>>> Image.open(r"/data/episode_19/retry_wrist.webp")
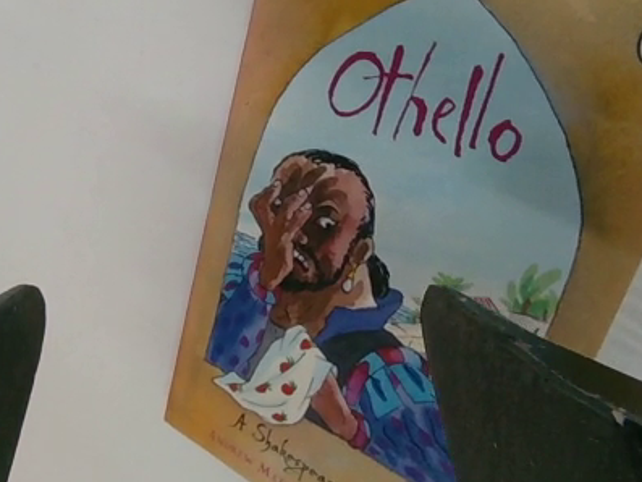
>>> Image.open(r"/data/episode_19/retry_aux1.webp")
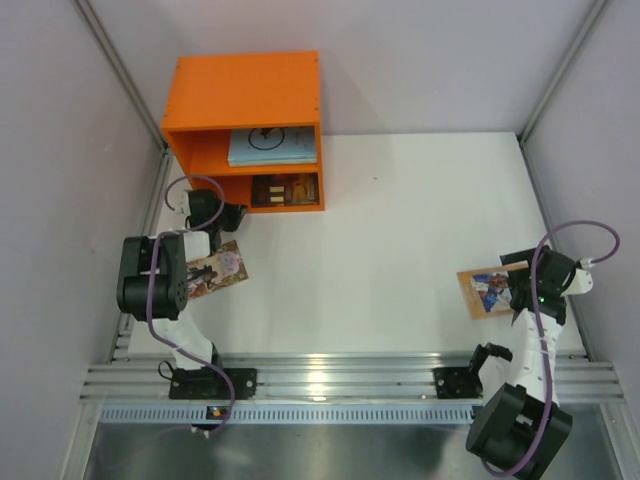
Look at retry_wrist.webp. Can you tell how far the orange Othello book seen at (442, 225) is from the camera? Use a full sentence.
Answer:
Judging by eye, the orange Othello book seen at (442, 225) is 19.2 cm from the camera.
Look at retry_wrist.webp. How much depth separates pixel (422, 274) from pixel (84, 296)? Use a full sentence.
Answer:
Along the optical axis, pixel (84, 296) is offset behind pixel (422, 274) by 7.0 cm.
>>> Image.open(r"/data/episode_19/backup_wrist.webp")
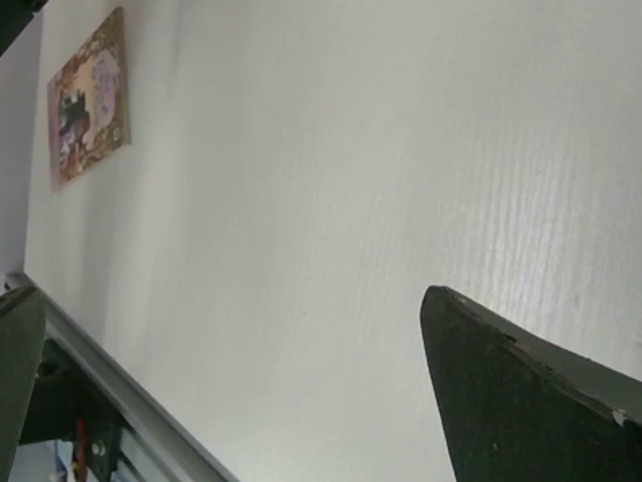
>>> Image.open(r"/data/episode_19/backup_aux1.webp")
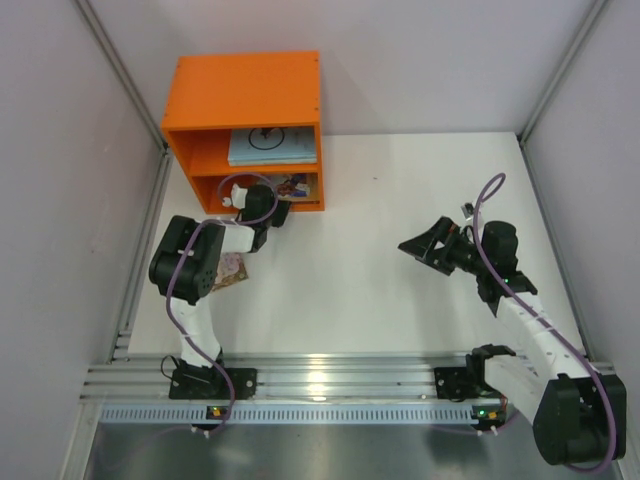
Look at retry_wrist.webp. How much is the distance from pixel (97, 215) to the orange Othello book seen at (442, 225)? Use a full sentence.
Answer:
In the real scene, pixel (97, 215) and the orange Othello book seen at (442, 225) are separated by 14.2 cm, point to point.
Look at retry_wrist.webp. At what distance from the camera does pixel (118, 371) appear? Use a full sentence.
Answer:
Judging by eye, pixel (118, 371) is 26.8 cm from the camera.
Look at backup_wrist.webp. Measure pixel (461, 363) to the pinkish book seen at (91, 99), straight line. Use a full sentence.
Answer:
The distance from pixel (461, 363) to the pinkish book seen at (91, 99) is 55.3 cm.
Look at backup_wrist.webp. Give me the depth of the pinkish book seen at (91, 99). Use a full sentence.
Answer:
The pinkish book seen at (91, 99) sits 59.3 cm from the camera.
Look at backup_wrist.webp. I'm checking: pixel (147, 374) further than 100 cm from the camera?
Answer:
No
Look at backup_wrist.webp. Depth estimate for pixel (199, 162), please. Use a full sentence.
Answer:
The estimated depth of pixel (199, 162) from the camera is 44.3 cm.
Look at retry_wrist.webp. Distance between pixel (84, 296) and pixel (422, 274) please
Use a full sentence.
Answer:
The actual distance between pixel (84, 296) and pixel (422, 274) is close to 15.1 cm.
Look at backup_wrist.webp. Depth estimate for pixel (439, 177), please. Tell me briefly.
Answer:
The distance between the lens and pixel (439, 177) is 28.8 cm.
